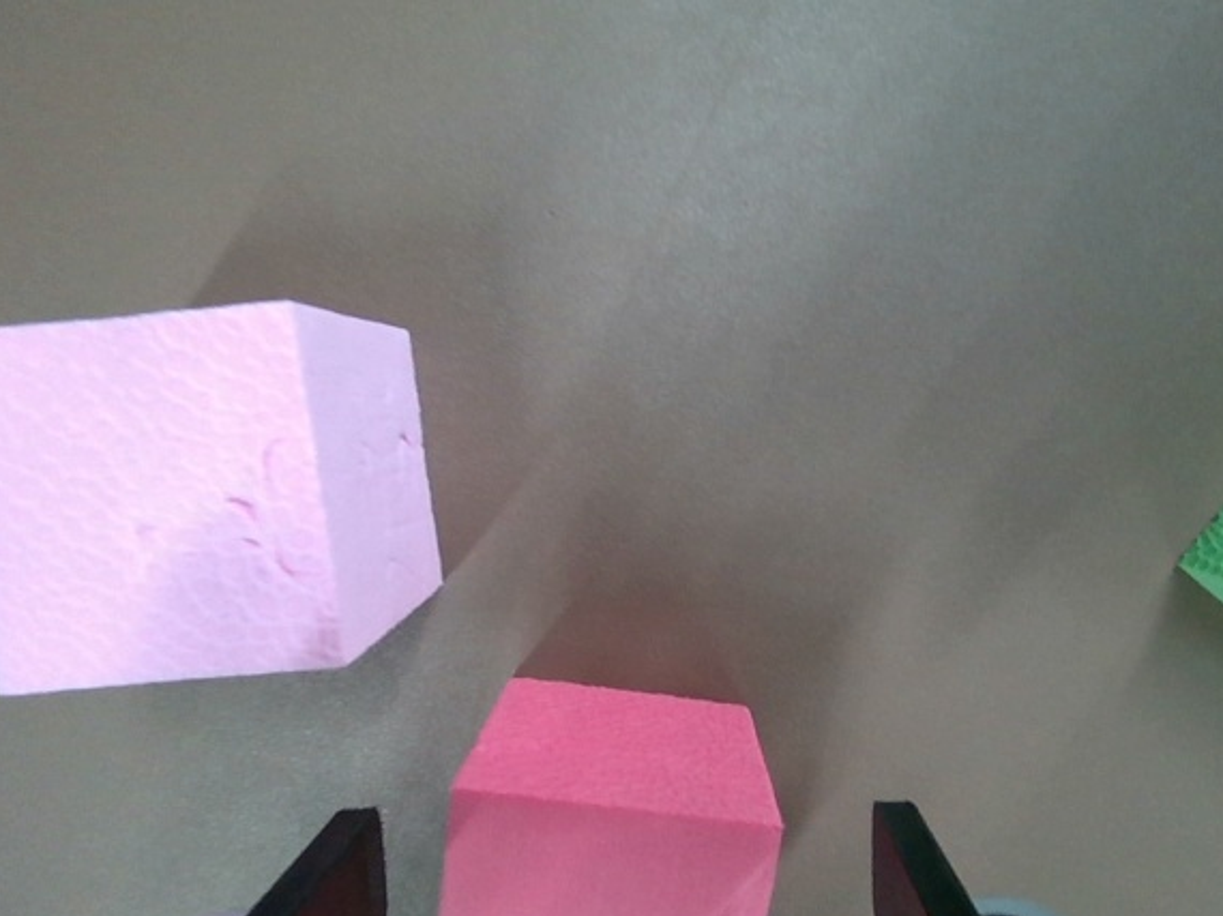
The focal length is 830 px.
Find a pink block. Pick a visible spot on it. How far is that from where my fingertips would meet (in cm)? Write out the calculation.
Where the fingertips would meet: at (628, 820), depth ≈ 16.4 cm
Pink block: at (213, 505), depth ≈ 13.3 cm
Ahead = object depth - fingertip depth = 13.3 - 16.4 = -3.1 cm
Right of the fingertips ≈ -6.5 cm
Down from the fingertips ≈ -6.2 cm
Total distance = √(ahead² + right² + down²) = √((-3.1)² + (-6.5)² + (-6.2)²) = 9.5 cm
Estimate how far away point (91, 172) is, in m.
0.183
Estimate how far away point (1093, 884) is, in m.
0.213
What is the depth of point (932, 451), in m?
0.197
